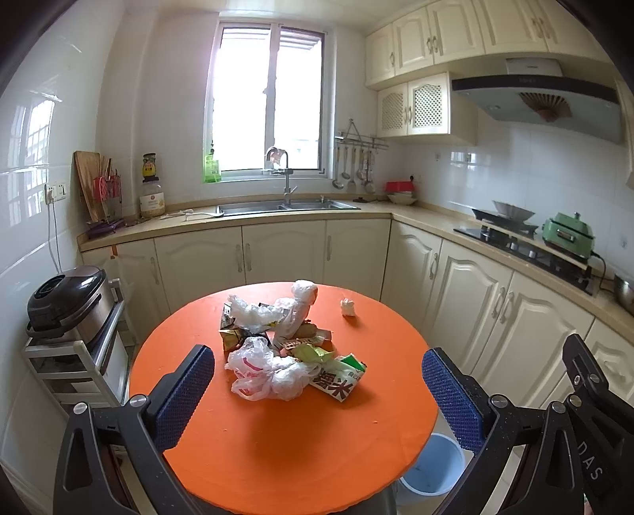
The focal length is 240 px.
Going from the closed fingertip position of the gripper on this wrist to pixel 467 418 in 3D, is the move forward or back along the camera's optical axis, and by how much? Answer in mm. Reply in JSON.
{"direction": "back", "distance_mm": 64}

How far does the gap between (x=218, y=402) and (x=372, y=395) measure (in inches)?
9.34

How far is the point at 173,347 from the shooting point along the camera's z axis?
0.404m

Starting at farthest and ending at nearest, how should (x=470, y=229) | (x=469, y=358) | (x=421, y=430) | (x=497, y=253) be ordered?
(x=470, y=229) > (x=469, y=358) > (x=497, y=253) > (x=421, y=430)

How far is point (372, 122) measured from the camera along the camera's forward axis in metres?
1.731

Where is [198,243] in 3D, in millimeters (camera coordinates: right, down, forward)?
(-588, -162, 1100)

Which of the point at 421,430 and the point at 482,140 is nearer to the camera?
the point at 421,430

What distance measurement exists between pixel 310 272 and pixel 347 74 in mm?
1645

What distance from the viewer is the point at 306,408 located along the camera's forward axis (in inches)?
12.57

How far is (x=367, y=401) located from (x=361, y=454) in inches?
3.70

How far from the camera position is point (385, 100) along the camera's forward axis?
5.172ft

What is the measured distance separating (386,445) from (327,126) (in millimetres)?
2037

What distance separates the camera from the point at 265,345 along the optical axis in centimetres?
34.1

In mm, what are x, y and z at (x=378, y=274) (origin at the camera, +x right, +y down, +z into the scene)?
(405, -16, 1612)

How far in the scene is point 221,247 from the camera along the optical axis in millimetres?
1153

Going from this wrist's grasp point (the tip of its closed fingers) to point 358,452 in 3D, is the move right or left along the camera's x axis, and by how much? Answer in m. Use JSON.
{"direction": "right", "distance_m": 0.052}

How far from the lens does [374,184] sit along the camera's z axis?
1966 mm

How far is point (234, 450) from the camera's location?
0.243m

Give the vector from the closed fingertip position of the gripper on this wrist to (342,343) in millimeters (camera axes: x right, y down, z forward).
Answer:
(52, 102, 362)

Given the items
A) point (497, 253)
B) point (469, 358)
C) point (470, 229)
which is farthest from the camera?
point (470, 229)

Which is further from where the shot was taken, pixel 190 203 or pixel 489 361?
pixel 190 203

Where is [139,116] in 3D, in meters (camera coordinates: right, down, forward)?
(-1.263, -1.136, 1.103)

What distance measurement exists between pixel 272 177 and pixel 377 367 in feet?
5.249

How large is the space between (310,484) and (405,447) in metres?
0.137

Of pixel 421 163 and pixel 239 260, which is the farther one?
pixel 421 163

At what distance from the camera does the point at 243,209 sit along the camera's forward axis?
1426mm

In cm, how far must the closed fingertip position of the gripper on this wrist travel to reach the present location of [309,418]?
24.0
